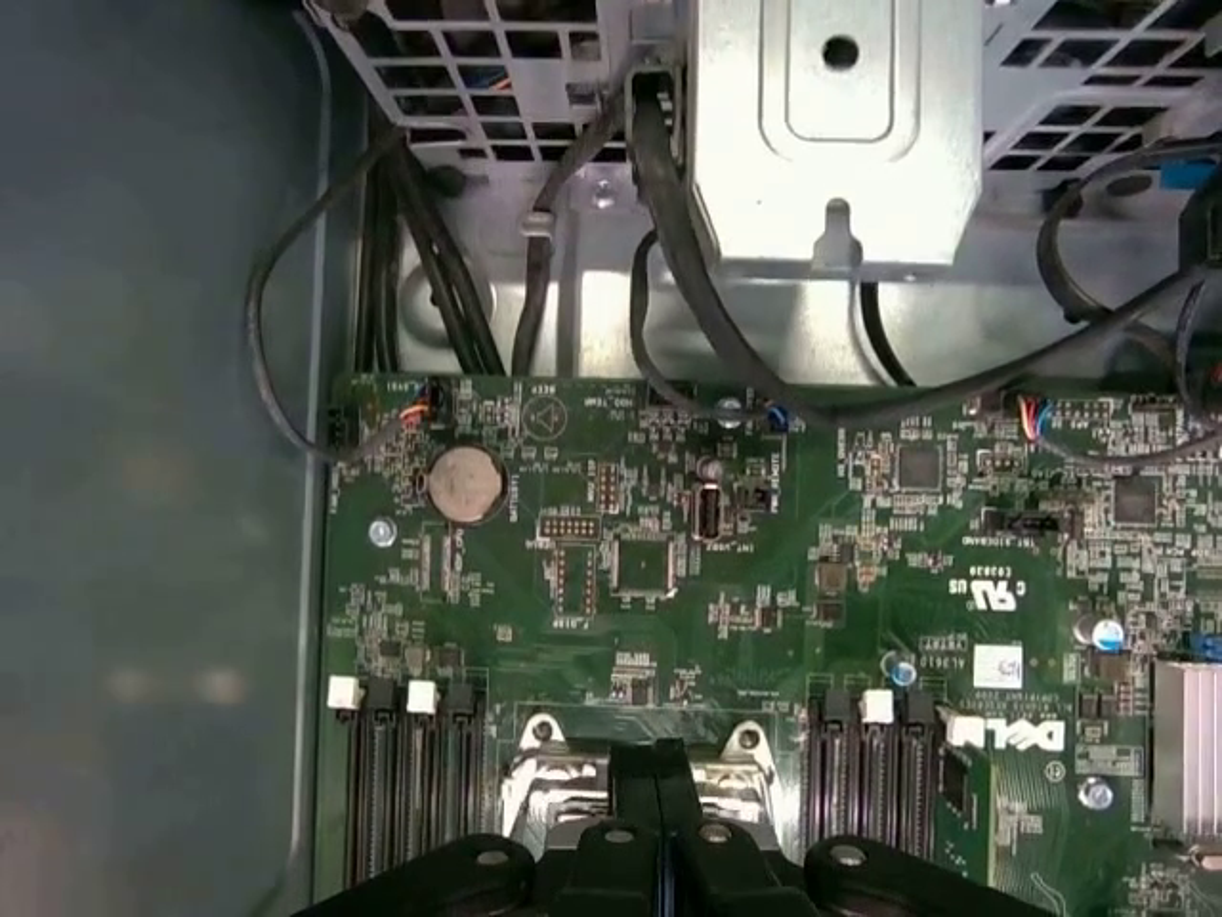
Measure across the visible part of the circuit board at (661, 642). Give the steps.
Real span ~ 23.3 cm
Endpoints: (322, 635), (1181, 655)
Apparent span = sqrt((1181 - 322)**2 + (655 - 635)**2) = 859 px
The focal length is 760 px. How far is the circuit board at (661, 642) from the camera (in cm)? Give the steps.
Depth = focal length * real span / apparent span = 760 * 23.3 / 859 = 20.6 cm
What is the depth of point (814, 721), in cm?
20.2
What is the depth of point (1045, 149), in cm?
19.7
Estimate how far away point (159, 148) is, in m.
0.14
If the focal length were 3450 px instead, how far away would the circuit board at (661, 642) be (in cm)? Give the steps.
Depth = focal length * real span / apparent span = 3450 * 23.3 / 859 = 93.6 cm
